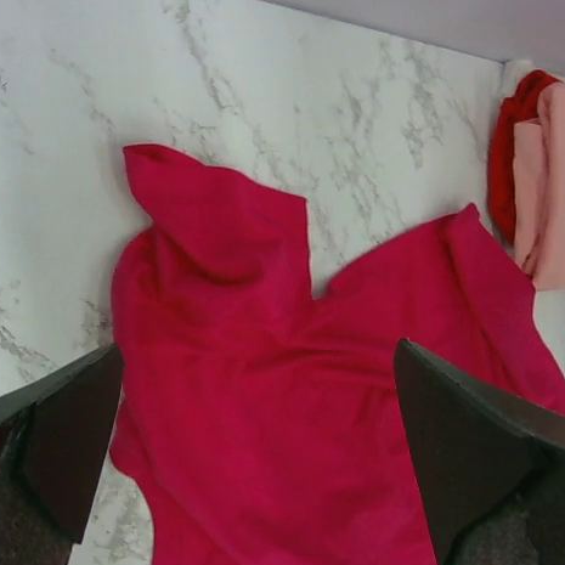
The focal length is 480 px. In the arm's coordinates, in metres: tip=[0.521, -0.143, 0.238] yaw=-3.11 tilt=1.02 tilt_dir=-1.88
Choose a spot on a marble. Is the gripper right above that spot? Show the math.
Marble: pixel (4, 103)
Where the gripper would land: (111, 335)
Error right in the picture ≈ -0.073 m
Error up in the picture ≈ 0.152 m
Picture right, in the arm's axes = (cos(yaw), sin(yaw)) = (cos(-3.11), sin(-3.11)) = (-1.000, -0.032)
Picture up, in the arm's axes = (-sin(yaw), cos(yaw)) = (0.032, -1.000)
Move = error right · picture right + error up · picture up = -0.073 · (-1.000, -0.032) + 0.152 · (0.032, -1.000) = (0.078, -0.150) m
Target = tip + move = (0.521, -0.143) + (0.078, -0.150) = (0.599, -0.293) m
Length of the move = √(0.078² + (-0.150)²) = 0.169 m
Lined up (within 0.02 m)? 0.169 ≥ 0.02, so no
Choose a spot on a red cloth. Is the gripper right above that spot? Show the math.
Red cloth: pixel (260, 434)
Where the gripper would land: (111, 335)
Error right in the picture ≈ 0.123 m
Error up in the picture ≈ -0.086 m
Picture right, in the arm's axes = (cos(yaw), sin(yaw)) = (cos(-3.11), sin(-3.11)) = (-1.000, -0.032)
Picture up, in the arm's axes = (-sin(yaw), cos(yaw)) = (0.032, -1.000)
Move = error right · picture right + error up · picture up = 0.123 · (-1.000, -0.032) + (-0.086) · (0.032, -1.000) = (-0.126, 0.082) m
Target = tip + move = (0.521, -0.143) + (-0.126, 0.082) = (0.395, -0.061) m
Length of the move = √((-0.126)² + 0.082²) = 0.150 m
Lined up (within 0.02 m)? 0.150 ≥ 0.02, so no
